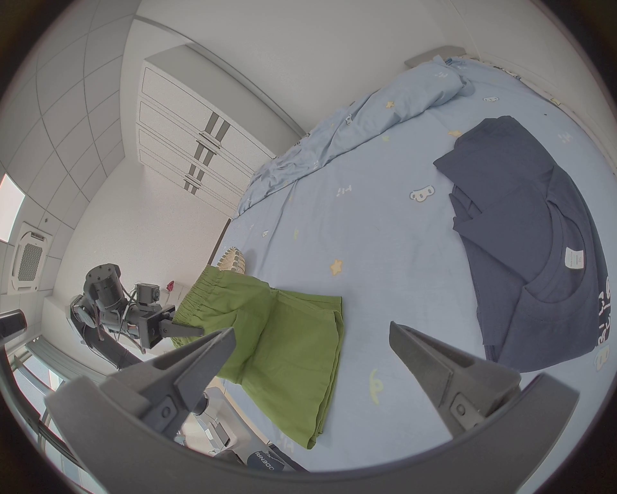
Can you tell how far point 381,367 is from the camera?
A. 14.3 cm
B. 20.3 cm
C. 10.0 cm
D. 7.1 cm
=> B
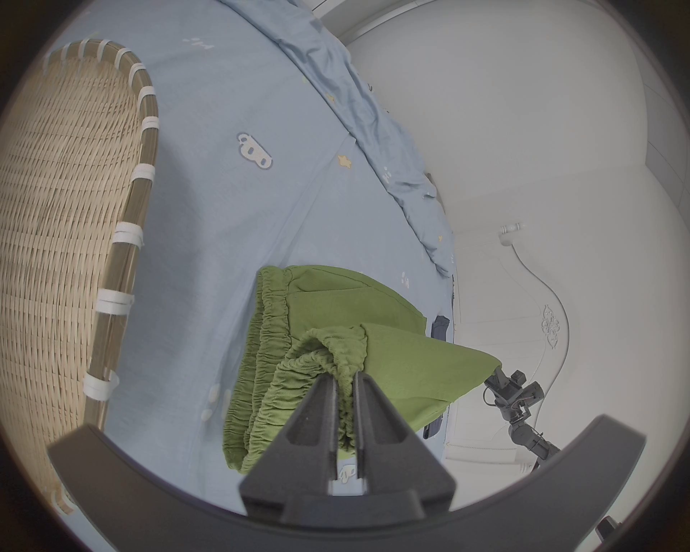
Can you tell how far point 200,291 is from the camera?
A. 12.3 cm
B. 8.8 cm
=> A
